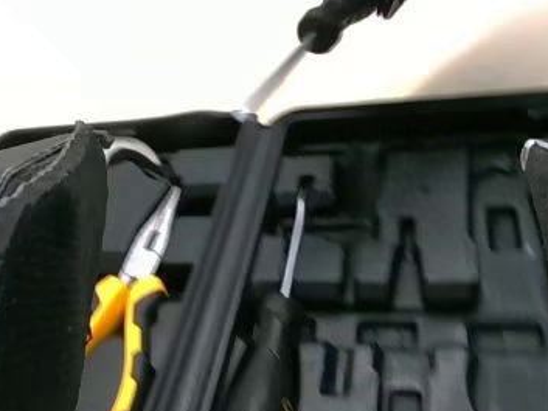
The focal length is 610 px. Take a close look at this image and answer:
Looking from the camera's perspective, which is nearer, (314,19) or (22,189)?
(22,189)

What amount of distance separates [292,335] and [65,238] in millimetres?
175

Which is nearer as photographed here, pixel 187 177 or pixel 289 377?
pixel 289 377

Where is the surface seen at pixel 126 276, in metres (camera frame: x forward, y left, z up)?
(0.280, 0.067, -0.033)

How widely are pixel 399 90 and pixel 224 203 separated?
16.1 cm

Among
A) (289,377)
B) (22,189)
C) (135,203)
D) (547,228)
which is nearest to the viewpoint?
(22,189)

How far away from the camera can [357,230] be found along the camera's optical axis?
0.284 meters

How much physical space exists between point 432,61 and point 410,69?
0.017 metres

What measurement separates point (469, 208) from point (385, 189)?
0.133 ft

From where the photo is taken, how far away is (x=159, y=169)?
0.331 m

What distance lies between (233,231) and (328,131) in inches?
3.31

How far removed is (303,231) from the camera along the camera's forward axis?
11.38 inches

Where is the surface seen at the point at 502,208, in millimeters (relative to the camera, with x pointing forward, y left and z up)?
(285, -107, -1)

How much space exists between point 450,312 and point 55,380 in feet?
0.665

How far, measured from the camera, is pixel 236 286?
26.1cm

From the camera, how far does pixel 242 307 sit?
256 mm

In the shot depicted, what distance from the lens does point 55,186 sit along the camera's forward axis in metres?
0.071

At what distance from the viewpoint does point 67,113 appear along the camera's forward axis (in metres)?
0.479

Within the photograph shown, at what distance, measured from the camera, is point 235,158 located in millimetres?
321

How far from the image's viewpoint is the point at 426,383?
0.227m

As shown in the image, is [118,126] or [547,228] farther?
[118,126]

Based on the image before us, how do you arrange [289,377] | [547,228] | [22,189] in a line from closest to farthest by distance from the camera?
[22,189] → [547,228] → [289,377]

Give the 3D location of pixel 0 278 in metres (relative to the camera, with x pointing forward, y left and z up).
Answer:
(0.060, 0.027, -0.007)
